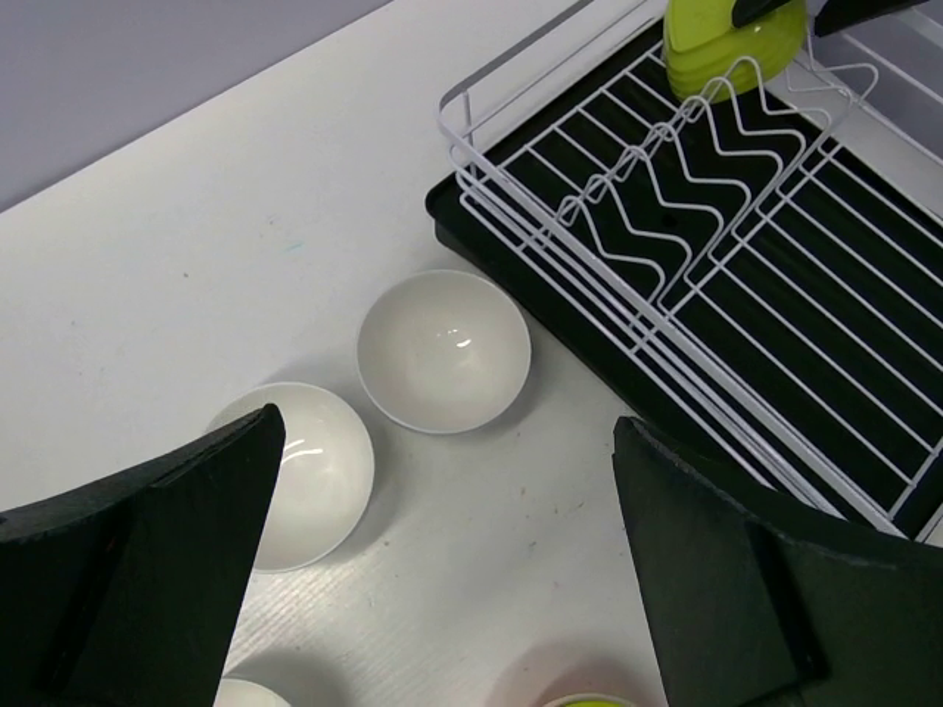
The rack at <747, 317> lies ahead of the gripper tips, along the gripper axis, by 20.4 centimeters.
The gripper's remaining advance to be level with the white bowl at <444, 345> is 19.8 centimeters.
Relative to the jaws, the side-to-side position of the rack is 20.2 centimeters to the right.
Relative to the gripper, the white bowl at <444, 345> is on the left.
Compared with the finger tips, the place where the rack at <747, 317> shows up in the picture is higher.
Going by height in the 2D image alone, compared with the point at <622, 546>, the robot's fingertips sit higher.
